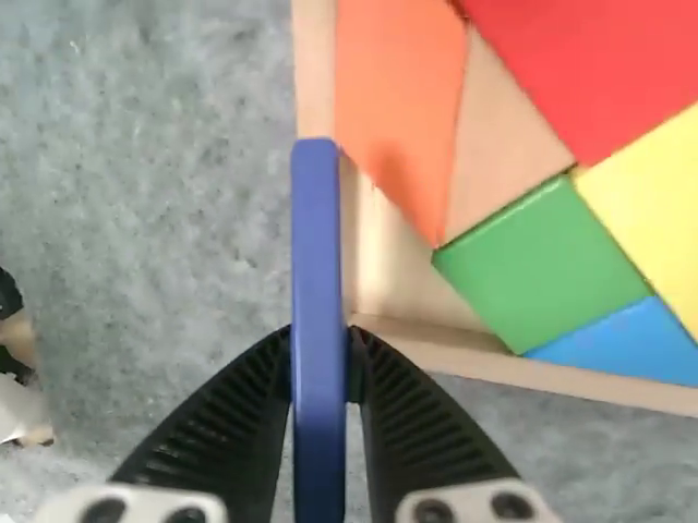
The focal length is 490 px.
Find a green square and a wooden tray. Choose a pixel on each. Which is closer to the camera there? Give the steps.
Green square: at (541, 271), depth ≈ 12.1 cm
Wooden tray: at (398, 299), depth ≈ 14.4 cm
Depths: 12.1 < 14.4
Closer: green square
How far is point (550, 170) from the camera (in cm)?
11.0
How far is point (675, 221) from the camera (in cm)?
11.0
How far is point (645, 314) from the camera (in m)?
0.121
